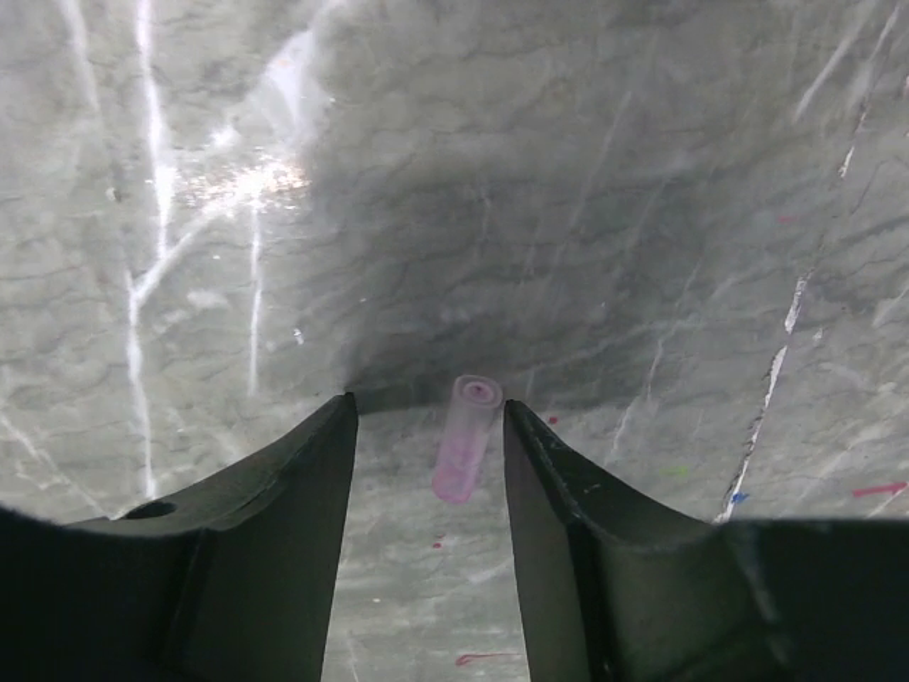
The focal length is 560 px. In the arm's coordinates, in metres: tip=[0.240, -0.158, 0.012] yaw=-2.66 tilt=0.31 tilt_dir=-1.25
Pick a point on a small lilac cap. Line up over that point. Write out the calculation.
Small lilac cap: at (467, 434)
Where the gripper would land: (430, 401)
Offset right in the picture ≈ 0.011 m
Offset up in the picture ≈ -0.012 m
Picture right, in the arm's axes = (cos(yaw), sin(yaw)) = (cos(-2.66), sin(-2.66)) = (-0.886, -0.463)
Picture up, in the arm's axes = (-sin(yaw), cos(yaw)) = (0.463, -0.886)
Move = offset right * picture right + offset up * picture up = 0.011 * (-0.886, -0.463) + (-0.012) * (0.463, -0.886) = (-0.015, 0.006) m
Target = tip + move = (0.240, -0.158) + (-0.015, 0.006) = (0.225, -0.152) m
Distance to move = sqrt((-0.015)^2 + 0.006^2) = 0.016 m
Lined up already (within 0.02 m)? 0.016 < 0.02, so yes
